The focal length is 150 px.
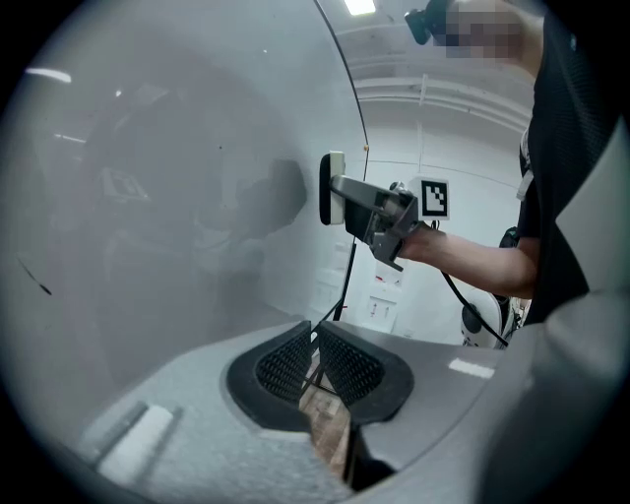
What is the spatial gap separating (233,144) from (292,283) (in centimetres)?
26.7

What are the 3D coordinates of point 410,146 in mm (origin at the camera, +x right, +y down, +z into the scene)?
(1186, -1304, 1442)

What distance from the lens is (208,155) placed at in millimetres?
112

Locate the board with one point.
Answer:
[148,197]

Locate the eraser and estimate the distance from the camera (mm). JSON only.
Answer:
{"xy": [325, 203], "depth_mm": 221}

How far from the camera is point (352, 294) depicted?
5.516 feet

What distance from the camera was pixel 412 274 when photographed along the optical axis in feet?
4.712

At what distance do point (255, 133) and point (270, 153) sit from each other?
35 mm

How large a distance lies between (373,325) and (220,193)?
1.670m

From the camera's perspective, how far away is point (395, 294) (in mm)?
1394

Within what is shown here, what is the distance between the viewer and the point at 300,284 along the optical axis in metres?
0.354

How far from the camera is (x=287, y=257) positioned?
28.0cm

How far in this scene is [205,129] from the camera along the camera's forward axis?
0.325 ft

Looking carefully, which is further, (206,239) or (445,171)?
(445,171)

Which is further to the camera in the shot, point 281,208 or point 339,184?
point 281,208

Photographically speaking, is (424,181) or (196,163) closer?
(196,163)

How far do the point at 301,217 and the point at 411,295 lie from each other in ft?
5.485

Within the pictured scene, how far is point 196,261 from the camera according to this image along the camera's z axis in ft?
0.420

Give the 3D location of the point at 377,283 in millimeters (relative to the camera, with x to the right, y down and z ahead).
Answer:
(641, 351, 1462)
